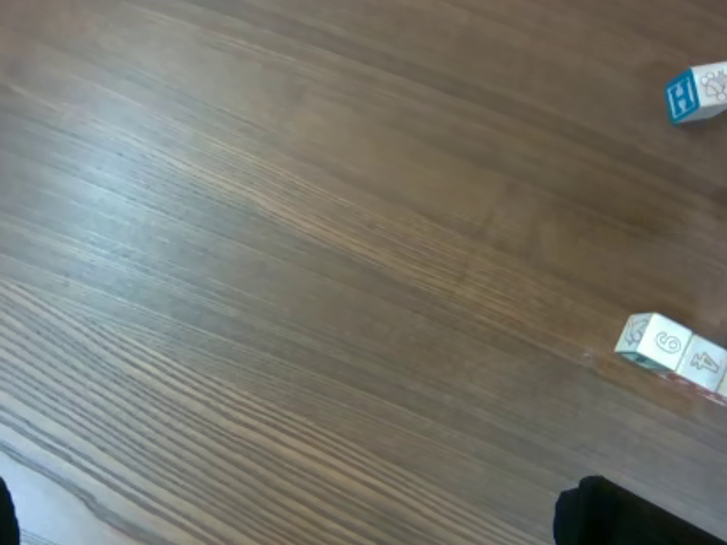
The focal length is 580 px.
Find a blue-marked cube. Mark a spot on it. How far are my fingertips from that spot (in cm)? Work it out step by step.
Where the fingertips would meet: at (290, 509), depth ~ 9.5 cm
Blue-marked cube: at (703, 92), depth ~ 40.0 cm
Ahead = object depth - fingertip depth = 40.0 - 9.5 = 30.5 cm
Right of the fingertips ~ 28.7 cm
Down from the fingertips ~ -18.4 cm
Straight-line distance = sqrt(ahead**2 + right**2 + down**2) = sqrt(30.5**2 + 28.7**2 + (-18.4)**2) = 45.7 cm
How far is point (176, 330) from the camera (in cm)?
41.1
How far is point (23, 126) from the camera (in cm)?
42.3
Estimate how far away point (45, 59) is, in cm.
42.7
